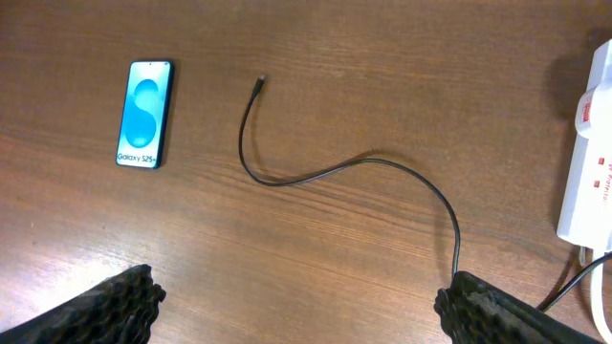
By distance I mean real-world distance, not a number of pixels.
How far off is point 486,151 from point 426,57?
0.13 m

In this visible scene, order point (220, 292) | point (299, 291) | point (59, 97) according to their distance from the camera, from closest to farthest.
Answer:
point (299, 291) < point (220, 292) < point (59, 97)

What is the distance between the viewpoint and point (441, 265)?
13.49 inches

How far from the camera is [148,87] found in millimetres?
458

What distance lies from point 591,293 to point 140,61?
63.5 centimetres

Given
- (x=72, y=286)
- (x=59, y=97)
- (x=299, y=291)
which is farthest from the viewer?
(x=59, y=97)

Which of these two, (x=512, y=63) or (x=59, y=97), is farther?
(x=59, y=97)

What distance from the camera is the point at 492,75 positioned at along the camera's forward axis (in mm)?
351

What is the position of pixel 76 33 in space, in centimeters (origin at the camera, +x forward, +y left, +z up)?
(51.7, 38.1, 23.1)

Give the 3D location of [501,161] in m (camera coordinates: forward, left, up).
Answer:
(0.339, -0.218, 0.011)

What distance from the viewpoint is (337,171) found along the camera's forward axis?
1.255 feet

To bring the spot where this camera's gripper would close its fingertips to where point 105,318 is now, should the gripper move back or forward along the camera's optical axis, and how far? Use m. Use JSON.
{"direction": "back", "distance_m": 0.022}

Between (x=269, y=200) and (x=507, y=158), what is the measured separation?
0.28 metres

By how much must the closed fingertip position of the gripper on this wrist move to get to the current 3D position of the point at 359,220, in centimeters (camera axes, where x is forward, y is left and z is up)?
(27.5, -6.7, -2.4)

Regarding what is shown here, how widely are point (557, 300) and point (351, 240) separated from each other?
21.3 cm

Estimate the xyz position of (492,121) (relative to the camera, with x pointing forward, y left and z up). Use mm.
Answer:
(345, -213, 55)

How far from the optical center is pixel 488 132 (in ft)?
1.13

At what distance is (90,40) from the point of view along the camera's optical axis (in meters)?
0.51

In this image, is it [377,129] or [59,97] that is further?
[59,97]

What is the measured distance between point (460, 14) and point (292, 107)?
231 millimetres

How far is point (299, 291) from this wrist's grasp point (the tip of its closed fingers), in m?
0.30

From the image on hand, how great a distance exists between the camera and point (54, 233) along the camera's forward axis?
0.48 meters

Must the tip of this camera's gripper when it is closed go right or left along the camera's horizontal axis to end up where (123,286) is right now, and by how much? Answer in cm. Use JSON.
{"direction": "left", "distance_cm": 4.6}

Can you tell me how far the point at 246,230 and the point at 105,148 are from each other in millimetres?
266

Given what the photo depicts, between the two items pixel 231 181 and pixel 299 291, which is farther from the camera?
pixel 231 181

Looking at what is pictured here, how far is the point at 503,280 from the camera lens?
32.6 centimetres

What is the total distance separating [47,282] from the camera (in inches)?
18.71
